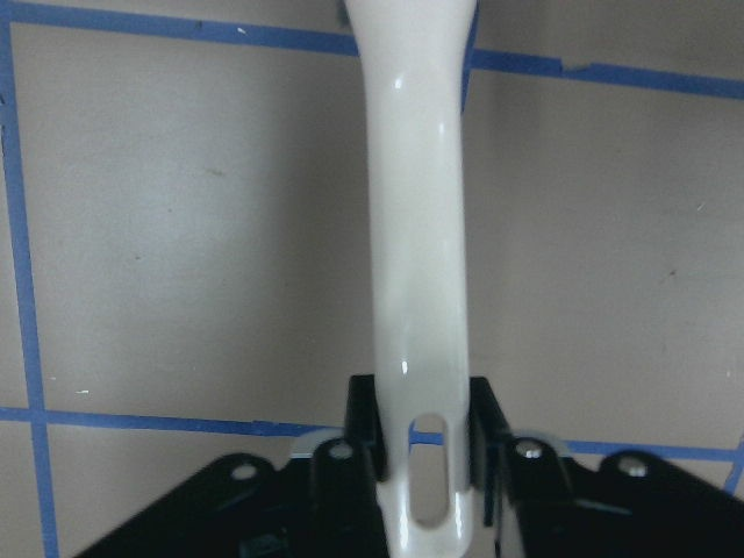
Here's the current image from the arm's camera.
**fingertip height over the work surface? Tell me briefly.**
I'd estimate 176 mm.

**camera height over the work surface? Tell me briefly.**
It's 314 mm up.

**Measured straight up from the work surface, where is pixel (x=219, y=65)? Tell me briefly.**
It's 0 mm up.

